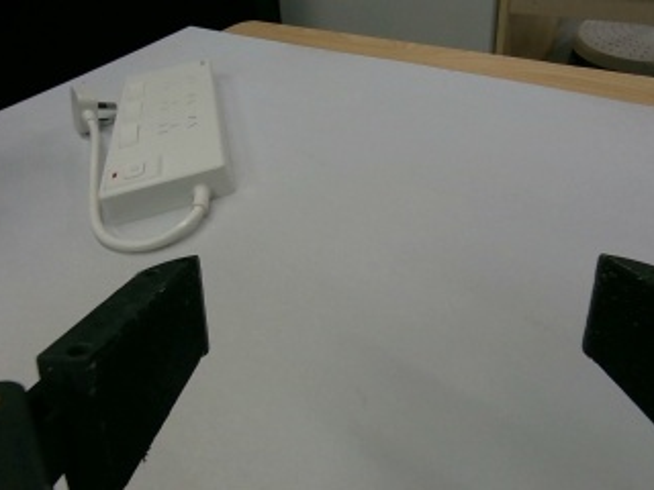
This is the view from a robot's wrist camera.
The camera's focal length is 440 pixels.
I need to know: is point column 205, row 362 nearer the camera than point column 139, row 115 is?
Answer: Yes.
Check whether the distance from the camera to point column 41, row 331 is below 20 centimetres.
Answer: No.
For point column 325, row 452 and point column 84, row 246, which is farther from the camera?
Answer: Point column 84, row 246.
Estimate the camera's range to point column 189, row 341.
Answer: Roughly 9.1 centimetres.
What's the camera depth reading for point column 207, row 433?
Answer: Roughly 19.2 centimetres.
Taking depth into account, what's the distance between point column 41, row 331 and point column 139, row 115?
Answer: Roughly 20.2 centimetres.
